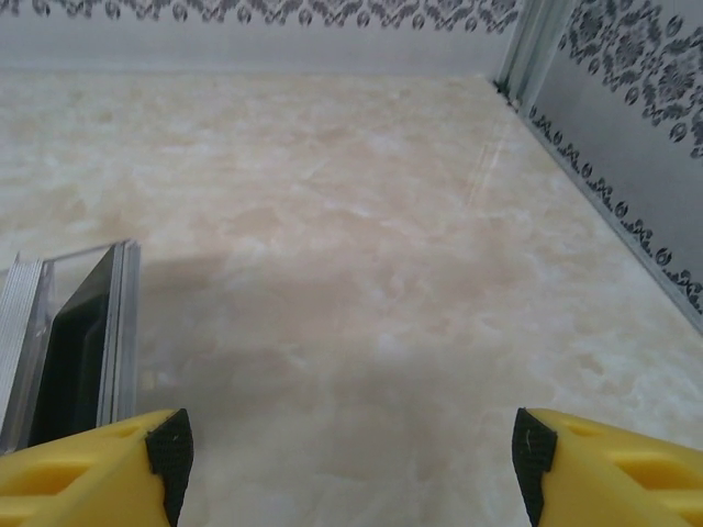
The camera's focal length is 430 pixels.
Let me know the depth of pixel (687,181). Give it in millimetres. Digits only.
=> 324
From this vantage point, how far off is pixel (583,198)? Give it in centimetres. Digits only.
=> 33.8
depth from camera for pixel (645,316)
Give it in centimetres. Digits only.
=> 26.1
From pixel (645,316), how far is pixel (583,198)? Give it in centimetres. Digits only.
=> 11.5
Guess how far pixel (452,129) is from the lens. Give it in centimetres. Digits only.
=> 39.3
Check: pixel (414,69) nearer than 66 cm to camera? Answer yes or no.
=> yes
